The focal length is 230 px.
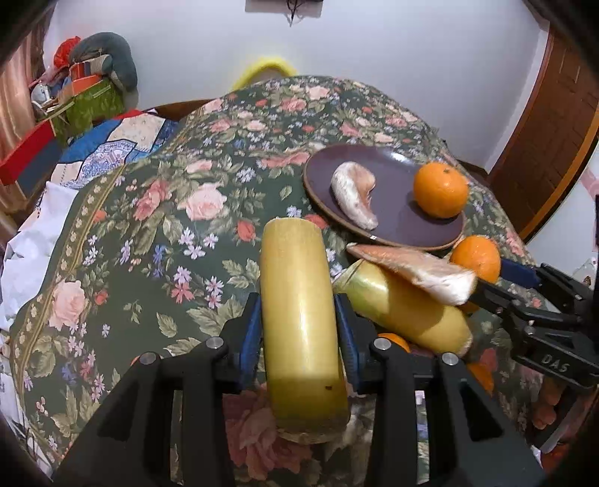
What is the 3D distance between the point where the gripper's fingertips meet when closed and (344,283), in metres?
0.036

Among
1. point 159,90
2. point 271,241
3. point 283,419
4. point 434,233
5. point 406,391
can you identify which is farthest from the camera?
point 159,90

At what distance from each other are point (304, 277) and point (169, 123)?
862mm

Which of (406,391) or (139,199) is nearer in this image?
(406,391)

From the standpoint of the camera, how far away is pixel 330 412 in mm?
72

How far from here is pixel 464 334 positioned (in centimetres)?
12.0

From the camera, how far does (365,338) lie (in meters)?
0.080

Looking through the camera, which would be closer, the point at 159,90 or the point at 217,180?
the point at 217,180

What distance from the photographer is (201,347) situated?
71 mm

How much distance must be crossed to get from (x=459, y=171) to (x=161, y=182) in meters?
0.511

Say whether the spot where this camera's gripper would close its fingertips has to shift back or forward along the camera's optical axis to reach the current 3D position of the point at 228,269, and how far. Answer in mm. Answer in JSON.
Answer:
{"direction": "forward", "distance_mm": 29}

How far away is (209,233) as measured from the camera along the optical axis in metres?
0.174

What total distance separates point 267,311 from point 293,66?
4.693ft

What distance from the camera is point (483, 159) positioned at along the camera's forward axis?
1649 mm

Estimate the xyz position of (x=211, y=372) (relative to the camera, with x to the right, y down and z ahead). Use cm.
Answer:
(-2.8, 4.1, 6.0)

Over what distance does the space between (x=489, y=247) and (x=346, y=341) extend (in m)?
0.141

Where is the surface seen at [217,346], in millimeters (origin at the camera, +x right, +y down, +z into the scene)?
(-29, 37, 72)

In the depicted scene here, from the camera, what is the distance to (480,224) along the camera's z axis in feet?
0.811

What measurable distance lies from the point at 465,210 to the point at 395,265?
0.694 feet

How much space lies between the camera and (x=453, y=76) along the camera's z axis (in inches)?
40.84

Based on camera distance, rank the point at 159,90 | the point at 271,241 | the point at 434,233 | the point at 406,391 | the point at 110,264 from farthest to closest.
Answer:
the point at 159,90 → the point at 434,233 → the point at 110,264 → the point at 271,241 → the point at 406,391

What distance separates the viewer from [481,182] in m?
1.647

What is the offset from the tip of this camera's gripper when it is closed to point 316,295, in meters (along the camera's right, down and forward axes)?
(0.008, -0.012, -0.033)

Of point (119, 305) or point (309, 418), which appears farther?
point (119, 305)

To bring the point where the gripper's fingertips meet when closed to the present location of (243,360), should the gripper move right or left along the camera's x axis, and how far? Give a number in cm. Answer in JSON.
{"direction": "left", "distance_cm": 1.9}

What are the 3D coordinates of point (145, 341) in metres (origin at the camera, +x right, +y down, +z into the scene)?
(-0.097, 0.063, 0.111)
